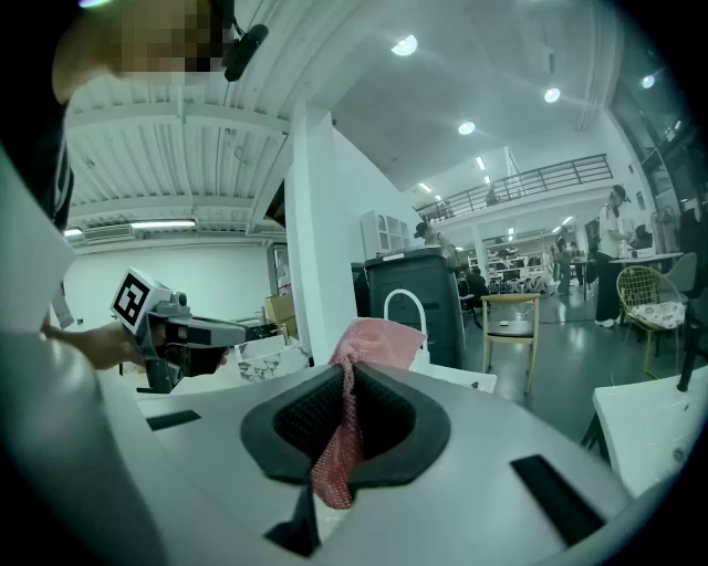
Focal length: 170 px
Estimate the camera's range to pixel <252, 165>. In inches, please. 73.1 inches
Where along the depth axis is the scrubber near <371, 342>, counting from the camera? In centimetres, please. 11.3 centimetres
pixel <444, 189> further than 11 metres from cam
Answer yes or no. No
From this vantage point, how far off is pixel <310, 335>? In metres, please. 1.044 metres
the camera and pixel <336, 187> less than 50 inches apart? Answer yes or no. Yes
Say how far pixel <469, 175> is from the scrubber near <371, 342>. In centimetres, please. 667.1 centimetres
